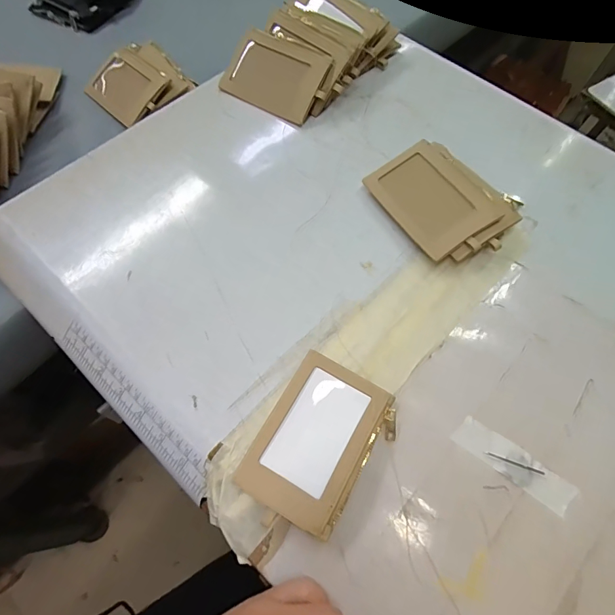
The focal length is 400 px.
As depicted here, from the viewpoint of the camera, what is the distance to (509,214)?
346mm

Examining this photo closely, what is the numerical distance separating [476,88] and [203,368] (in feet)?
1.386

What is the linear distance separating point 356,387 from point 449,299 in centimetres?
11.5

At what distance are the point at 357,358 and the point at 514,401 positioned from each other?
12.3cm

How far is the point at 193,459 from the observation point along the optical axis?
288 millimetres

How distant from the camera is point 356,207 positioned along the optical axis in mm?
378

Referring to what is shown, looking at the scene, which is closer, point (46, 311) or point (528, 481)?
point (528, 481)

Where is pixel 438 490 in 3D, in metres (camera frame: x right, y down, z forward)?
(0.093, 0.129, 0.280)

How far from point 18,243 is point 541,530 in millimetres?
490

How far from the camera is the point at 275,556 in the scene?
261 millimetres

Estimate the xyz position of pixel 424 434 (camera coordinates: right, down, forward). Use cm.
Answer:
(8.7, 9.4, 29.4)

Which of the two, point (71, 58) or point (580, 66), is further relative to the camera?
point (580, 66)

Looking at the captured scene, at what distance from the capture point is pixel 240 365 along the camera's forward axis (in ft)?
1.021

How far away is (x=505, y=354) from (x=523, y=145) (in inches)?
9.58

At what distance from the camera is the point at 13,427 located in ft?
1.831

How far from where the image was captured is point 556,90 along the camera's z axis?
0.985 metres

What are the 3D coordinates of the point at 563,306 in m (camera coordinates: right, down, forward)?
(0.217, -0.001, 0.337)

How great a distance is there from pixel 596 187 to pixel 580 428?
0.839 feet

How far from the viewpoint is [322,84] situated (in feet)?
1.360

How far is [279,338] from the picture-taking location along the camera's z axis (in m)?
0.322

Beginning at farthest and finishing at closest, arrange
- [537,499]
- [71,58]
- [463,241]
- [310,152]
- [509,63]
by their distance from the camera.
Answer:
1. [509,63]
2. [71,58]
3. [310,152]
4. [463,241]
5. [537,499]

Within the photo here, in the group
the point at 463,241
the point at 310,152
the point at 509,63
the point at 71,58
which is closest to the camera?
the point at 463,241

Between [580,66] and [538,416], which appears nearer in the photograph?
[538,416]
